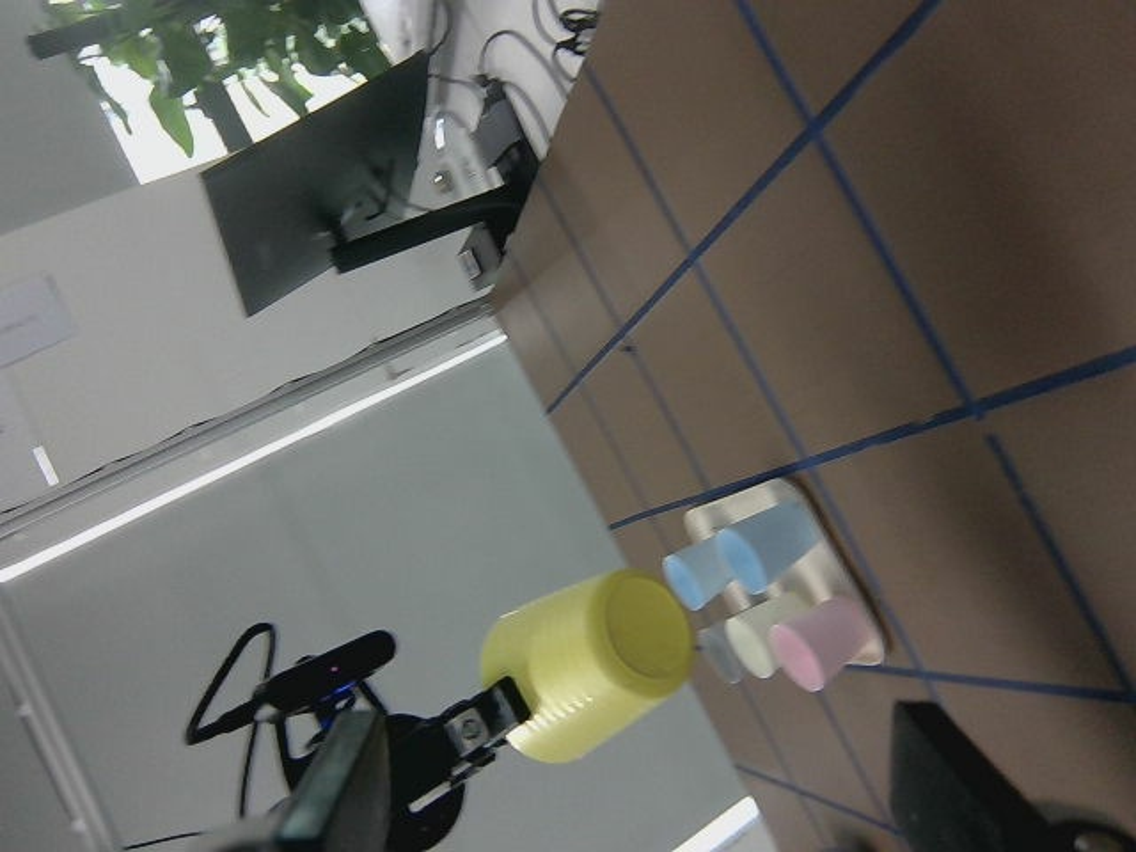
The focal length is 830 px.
The real width of the cup at 819,639 is roughly 63 mm.
Physically, the cup at 819,639 is about 105 mm in length.
The distance between the lens and the cup at 819,639 is 830 mm.
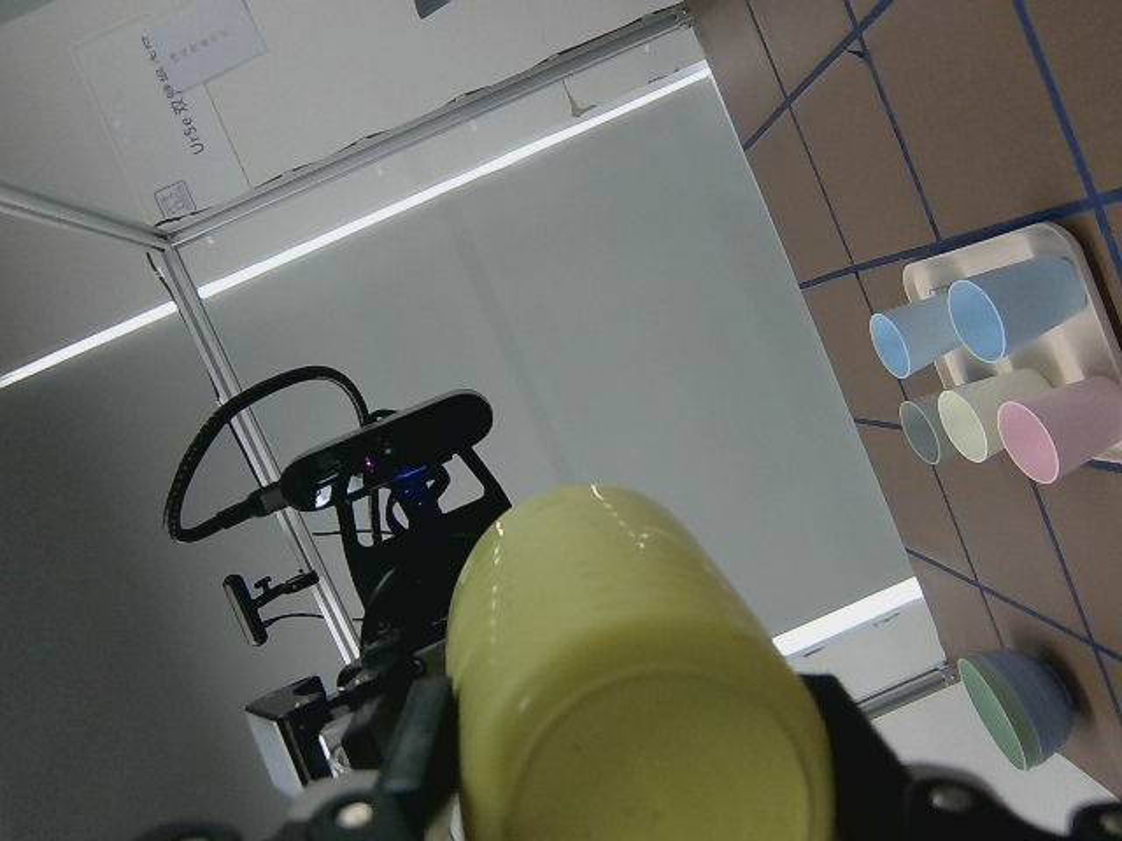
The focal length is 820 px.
The distance between the lens and the cup at 1003,307 is 656 mm.
